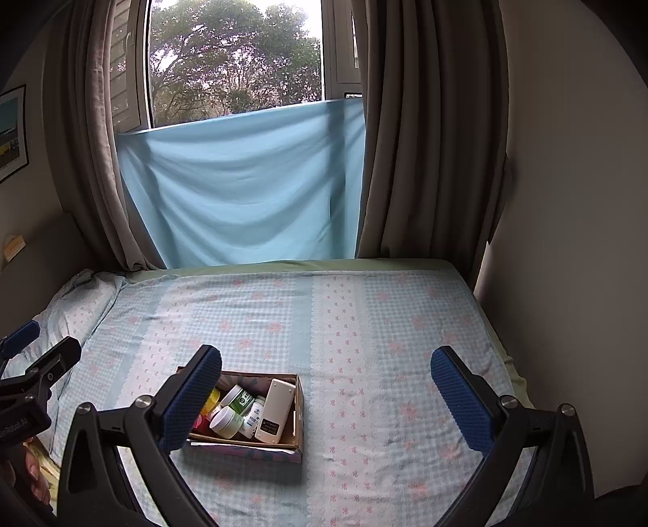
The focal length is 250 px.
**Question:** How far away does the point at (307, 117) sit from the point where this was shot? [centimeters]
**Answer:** 88.1cm, roughly.

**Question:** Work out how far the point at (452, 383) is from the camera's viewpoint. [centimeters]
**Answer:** Roughly 9.0cm.

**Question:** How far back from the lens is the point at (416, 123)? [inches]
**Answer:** Approximately 26.2in.

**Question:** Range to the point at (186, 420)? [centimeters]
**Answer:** 7.3cm.

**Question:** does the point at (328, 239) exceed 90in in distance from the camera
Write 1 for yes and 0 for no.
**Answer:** 0

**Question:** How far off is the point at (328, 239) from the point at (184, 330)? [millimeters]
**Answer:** 781mm or so.

